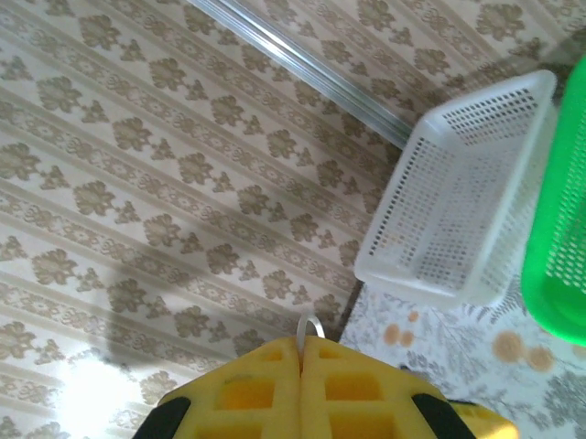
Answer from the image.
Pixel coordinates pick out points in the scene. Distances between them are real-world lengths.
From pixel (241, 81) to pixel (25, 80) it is 390mm.
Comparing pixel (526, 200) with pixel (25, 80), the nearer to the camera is pixel (526, 200).
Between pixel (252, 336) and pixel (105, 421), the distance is 313mm.
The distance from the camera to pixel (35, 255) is 629mm.
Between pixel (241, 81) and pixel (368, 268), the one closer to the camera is pixel (368, 268).
